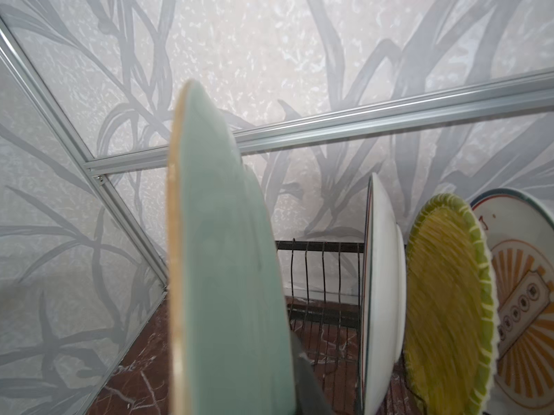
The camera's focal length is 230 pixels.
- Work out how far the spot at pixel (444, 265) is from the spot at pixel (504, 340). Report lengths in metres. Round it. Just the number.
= 0.06
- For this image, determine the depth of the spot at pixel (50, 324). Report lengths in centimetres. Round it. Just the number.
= 49
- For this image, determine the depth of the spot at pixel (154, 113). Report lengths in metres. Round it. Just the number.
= 0.44
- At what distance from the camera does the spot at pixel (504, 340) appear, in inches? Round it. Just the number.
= 8
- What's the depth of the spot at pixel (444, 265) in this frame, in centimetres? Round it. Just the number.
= 22
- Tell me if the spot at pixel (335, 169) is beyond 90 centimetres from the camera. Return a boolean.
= false
